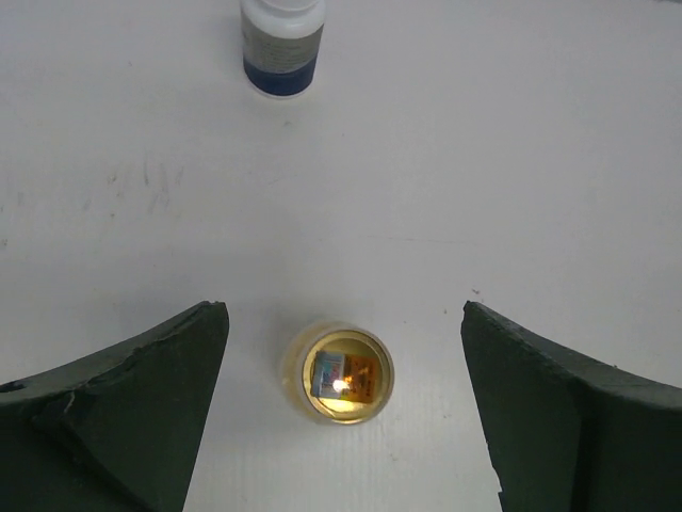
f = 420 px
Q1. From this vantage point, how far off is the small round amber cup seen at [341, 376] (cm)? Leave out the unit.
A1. 16.7

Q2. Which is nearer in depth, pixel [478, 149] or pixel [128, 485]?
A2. pixel [128, 485]

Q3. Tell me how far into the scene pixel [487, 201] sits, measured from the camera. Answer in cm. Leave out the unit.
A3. 30.8

